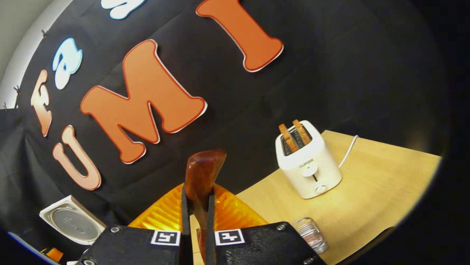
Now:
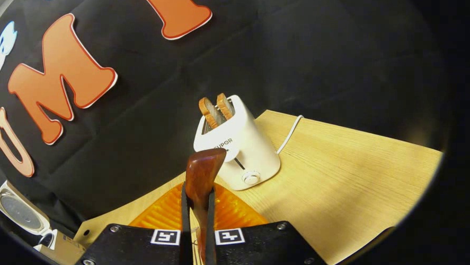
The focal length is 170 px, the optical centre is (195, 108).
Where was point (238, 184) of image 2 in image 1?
[309, 193]
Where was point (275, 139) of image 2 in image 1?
[337, 156]
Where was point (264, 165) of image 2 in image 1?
[330, 177]
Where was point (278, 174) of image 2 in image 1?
[340, 184]
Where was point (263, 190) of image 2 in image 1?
[326, 198]
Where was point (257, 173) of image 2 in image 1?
[325, 184]
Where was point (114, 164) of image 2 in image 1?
hidden
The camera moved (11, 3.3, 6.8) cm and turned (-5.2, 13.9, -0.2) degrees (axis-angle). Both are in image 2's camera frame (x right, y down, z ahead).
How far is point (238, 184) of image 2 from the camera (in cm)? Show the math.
In image 1: (309, 193)
Lens distortion: too large to triangulate
Estimated depth ≈ 31.0 cm
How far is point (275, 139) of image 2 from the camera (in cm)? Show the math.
In image 1: (337, 156)
Lens distortion: too large to triangulate
Estimated depth ≈ 40.8 cm
